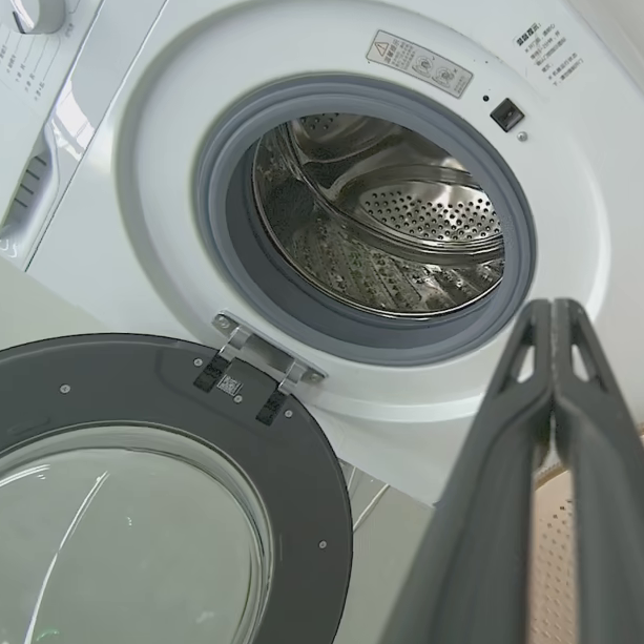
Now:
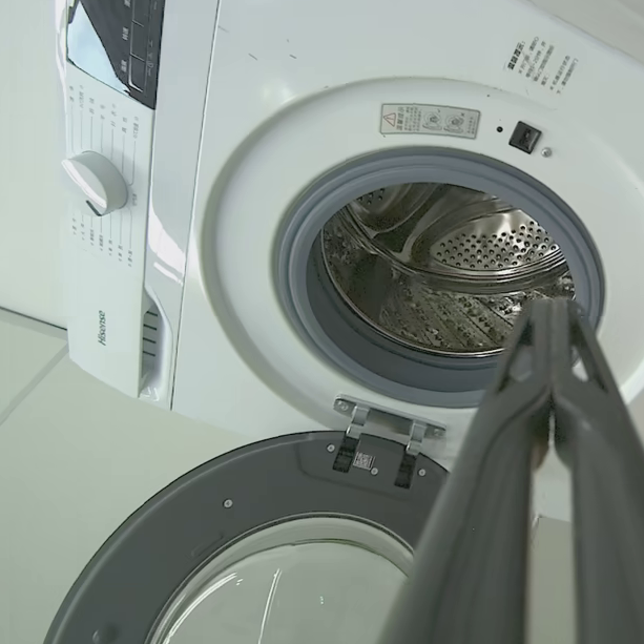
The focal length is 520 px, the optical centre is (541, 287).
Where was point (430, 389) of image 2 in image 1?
[322, 332]
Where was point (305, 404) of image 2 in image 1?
[181, 310]
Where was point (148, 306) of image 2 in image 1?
[40, 151]
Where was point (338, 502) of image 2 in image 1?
[191, 421]
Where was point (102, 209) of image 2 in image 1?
[27, 27]
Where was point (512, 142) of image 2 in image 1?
[493, 115]
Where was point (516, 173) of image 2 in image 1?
[486, 146]
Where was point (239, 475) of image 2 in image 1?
[85, 362]
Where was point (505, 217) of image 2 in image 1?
[446, 190]
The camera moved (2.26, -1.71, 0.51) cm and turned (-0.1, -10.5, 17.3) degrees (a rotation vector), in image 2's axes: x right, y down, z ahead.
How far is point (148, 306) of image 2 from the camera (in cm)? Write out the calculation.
Match in image 1: (40, 151)
Lens distortion: too large to triangulate
Depth ≈ 53.8 cm
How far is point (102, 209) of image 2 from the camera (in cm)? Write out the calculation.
Match in image 1: (27, 27)
Lens distortion: too large to triangulate
Depth ≈ 45.3 cm
